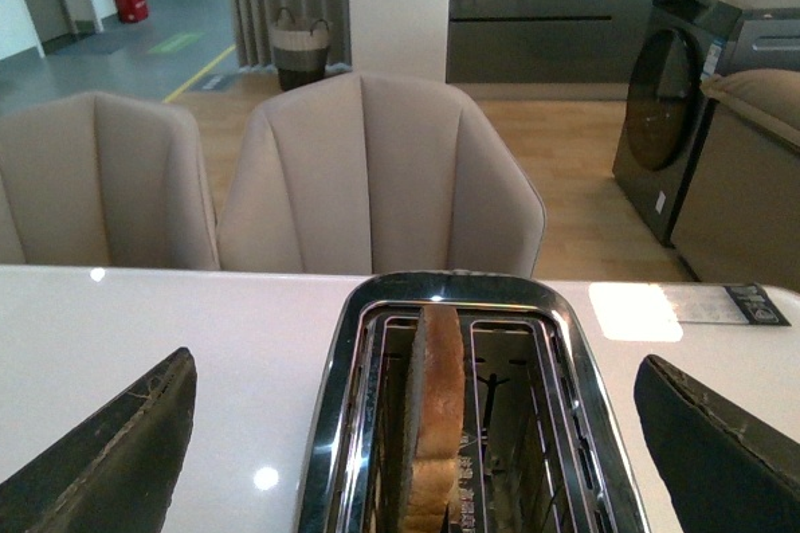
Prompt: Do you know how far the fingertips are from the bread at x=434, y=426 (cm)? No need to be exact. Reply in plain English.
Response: Approximately 13 cm.

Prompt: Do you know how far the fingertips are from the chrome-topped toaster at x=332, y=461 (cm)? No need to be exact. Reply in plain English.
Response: Approximately 17 cm.

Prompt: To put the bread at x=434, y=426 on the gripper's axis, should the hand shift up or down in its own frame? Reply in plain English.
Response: The gripper should go down.

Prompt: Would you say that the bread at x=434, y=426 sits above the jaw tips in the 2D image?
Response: No.

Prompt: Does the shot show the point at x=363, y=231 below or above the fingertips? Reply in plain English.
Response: In the shot, the point at x=363, y=231 is above the fingertips.

